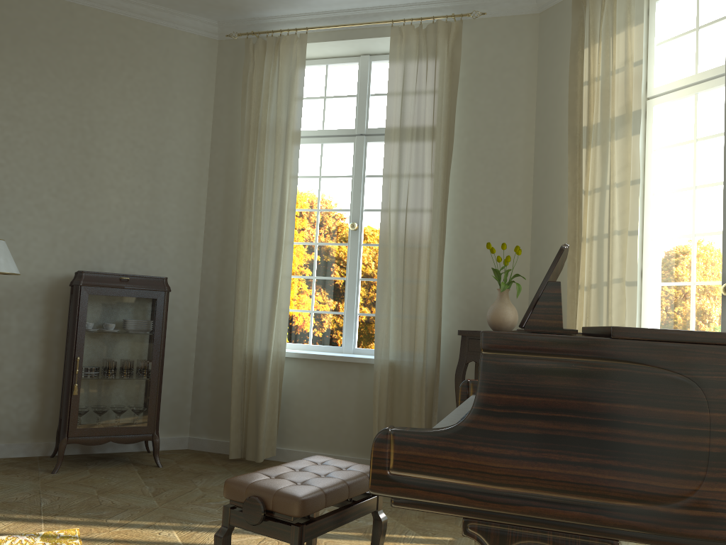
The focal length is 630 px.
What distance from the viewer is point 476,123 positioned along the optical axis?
4744 millimetres

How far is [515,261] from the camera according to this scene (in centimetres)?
457

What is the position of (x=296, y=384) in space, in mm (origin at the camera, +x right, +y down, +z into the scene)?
(-526, 891, 4988)

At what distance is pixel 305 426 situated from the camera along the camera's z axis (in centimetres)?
494

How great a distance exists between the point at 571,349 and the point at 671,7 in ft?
11.8

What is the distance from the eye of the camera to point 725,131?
10.8 ft

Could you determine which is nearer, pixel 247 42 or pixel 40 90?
pixel 40 90

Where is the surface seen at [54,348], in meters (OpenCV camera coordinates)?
(-2.35, 0.58, 4.78)

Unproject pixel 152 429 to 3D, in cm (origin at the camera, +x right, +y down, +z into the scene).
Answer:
(-153, 114, 457)

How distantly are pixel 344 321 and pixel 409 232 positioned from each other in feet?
3.40

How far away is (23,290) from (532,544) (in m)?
4.42

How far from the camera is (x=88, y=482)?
4074mm

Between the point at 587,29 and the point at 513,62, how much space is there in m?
0.76

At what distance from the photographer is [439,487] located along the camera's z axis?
1.45 metres

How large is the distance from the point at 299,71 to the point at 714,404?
434 centimetres

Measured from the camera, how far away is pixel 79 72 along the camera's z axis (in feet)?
16.2

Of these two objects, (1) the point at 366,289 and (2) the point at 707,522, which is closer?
(2) the point at 707,522

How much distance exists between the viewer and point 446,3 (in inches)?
189

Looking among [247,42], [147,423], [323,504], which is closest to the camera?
[323,504]

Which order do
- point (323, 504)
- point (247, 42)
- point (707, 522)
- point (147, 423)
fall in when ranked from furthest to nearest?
point (247, 42)
point (147, 423)
point (323, 504)
point (707, 522)

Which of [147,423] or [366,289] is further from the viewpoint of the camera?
[366,289]

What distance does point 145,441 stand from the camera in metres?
4.97

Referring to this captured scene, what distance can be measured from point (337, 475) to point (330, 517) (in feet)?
0.58
